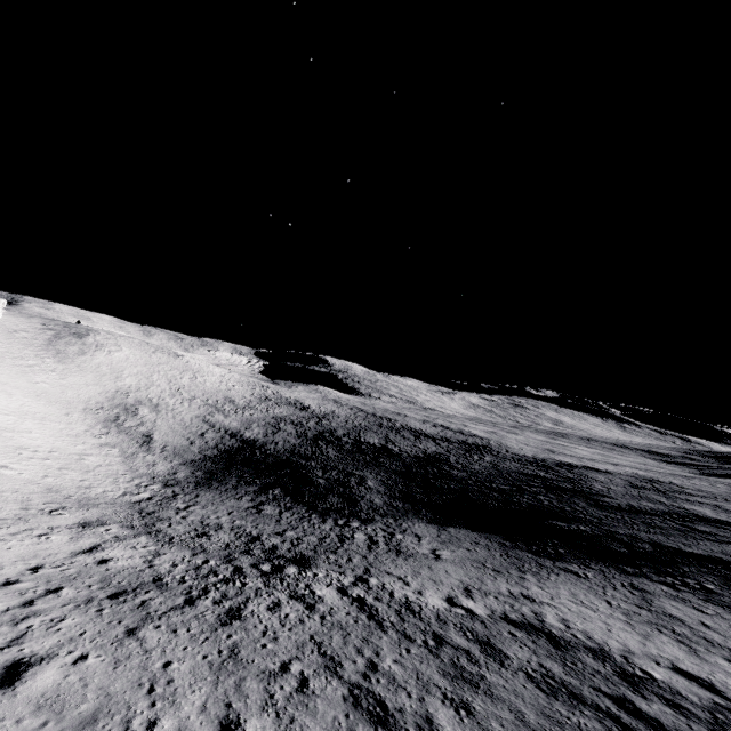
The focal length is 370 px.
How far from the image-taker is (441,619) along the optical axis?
14992mm

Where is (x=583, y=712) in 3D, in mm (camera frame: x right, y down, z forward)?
(5855, 9329, 9836)

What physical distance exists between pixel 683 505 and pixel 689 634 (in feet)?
106

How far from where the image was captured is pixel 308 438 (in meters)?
67.4

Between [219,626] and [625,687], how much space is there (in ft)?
42.9

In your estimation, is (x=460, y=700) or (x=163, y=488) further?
(x=163, y=488)

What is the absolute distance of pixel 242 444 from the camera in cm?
5962

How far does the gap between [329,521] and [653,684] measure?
2451cm

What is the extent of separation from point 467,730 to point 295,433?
6239cm

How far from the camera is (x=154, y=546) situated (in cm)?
2147

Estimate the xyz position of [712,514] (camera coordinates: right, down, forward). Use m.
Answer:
(34.41, 14.80, 36.28)

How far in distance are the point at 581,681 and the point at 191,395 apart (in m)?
76.9

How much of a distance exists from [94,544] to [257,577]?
32.0 ft

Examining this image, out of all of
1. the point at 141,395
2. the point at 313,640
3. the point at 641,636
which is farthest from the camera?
the point at 141,395

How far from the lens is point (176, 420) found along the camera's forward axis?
62156 mm

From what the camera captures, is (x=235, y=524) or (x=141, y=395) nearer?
(x=235, y=524)

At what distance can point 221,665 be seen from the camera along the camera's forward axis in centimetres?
1028

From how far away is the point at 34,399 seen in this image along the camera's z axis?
164ft

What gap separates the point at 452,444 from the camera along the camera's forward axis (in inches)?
2916

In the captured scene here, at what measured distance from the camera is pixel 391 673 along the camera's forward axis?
10.8 m

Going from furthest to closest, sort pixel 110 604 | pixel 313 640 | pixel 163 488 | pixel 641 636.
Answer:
pixel 163 488
pixel 641 636
pixel 110 604
pixel 313 640

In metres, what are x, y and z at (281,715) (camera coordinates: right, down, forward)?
(-1.96, 8.19, 8.55)

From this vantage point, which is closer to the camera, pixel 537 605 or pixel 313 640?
pixel 313 640
